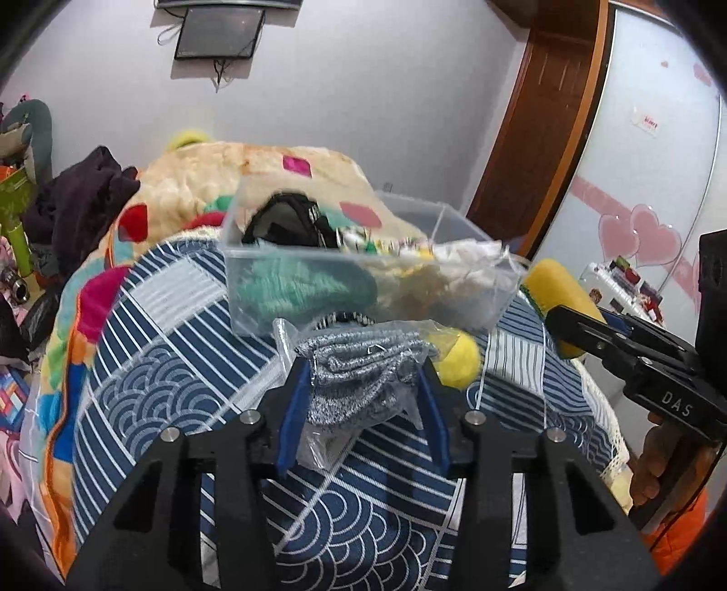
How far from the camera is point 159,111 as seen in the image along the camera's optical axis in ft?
2.83

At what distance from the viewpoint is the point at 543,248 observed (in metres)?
1.18

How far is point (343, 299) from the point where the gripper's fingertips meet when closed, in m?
0.07

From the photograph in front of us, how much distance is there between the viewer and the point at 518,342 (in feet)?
0.89

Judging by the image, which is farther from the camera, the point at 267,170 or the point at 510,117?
the point at 510,117

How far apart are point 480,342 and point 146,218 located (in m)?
0.63

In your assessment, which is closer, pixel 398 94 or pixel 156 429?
pixel 156 429

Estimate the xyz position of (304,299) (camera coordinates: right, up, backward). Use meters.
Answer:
(-0.039, -0.003, -0.184)

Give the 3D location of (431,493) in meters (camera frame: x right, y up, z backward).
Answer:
(0.040, -0.118, -0.132)

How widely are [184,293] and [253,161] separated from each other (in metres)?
0.57

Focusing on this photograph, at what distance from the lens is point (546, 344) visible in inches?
10.75

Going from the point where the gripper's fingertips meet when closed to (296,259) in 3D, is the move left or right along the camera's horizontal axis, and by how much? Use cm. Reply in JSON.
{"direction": "left", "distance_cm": 3.9}

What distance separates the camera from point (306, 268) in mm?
167

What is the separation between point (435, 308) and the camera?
231 millimetres

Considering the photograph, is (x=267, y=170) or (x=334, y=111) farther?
(x=334, y=111)

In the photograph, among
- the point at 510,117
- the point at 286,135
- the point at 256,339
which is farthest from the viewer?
the point at 510,117

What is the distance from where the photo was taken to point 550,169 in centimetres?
150.7

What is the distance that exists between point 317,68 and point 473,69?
1.17 metres

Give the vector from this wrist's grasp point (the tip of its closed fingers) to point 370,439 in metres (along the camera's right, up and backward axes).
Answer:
(0.004, -0.054, -0.025)

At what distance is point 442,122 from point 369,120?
0.59 metres

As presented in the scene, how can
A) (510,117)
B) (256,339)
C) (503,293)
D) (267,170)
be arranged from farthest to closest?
1. (510,117)
2. (267,170)
3. (503,293)
4. (256,339)

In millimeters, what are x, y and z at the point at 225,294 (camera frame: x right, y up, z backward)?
(-116, -1, -214)

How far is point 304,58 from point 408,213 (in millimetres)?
1357

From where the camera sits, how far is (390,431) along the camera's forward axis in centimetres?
16.2

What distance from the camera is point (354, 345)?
12.9 centimetres

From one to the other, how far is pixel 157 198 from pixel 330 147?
1236 mm

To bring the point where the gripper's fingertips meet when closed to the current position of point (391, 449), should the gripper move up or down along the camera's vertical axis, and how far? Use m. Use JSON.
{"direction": "down", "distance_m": 0.061}
